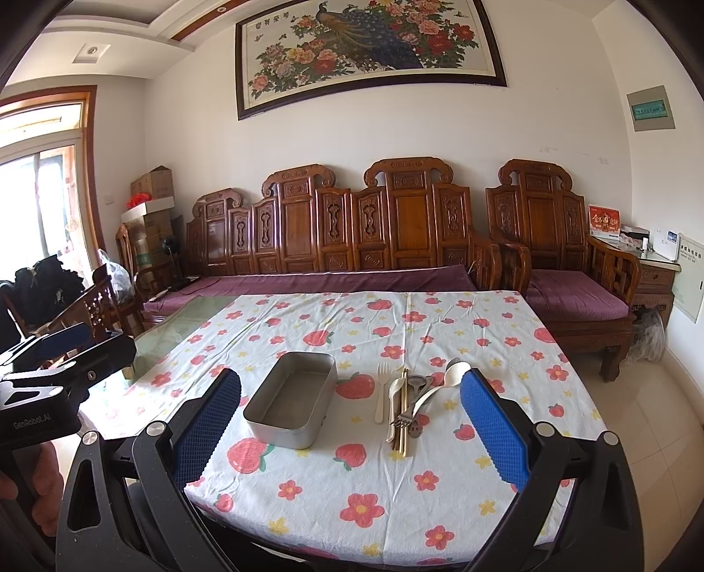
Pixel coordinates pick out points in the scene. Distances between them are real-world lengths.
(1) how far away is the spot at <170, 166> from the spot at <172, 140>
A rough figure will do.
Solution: 24 centimetres
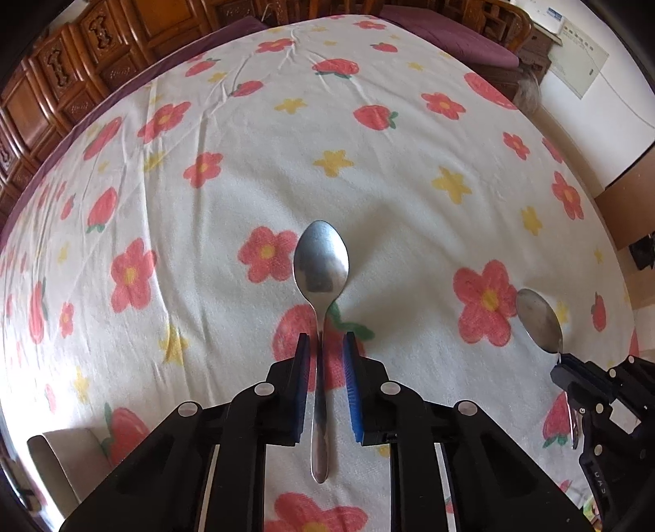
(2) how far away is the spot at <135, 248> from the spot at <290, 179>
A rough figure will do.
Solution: 13 centimetres
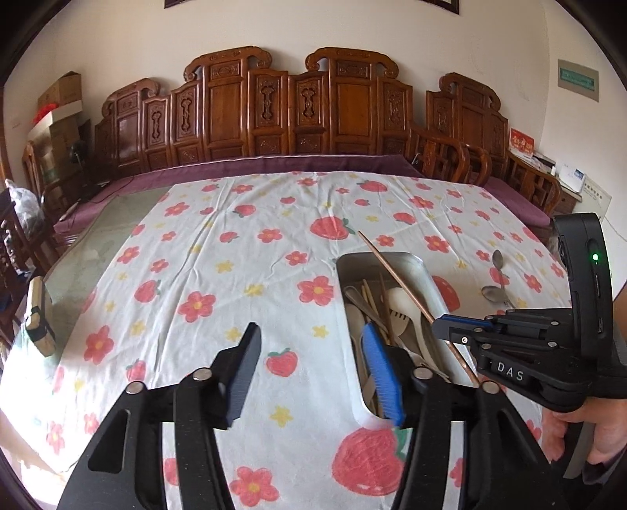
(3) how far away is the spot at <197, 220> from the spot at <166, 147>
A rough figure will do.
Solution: 108 centimetres
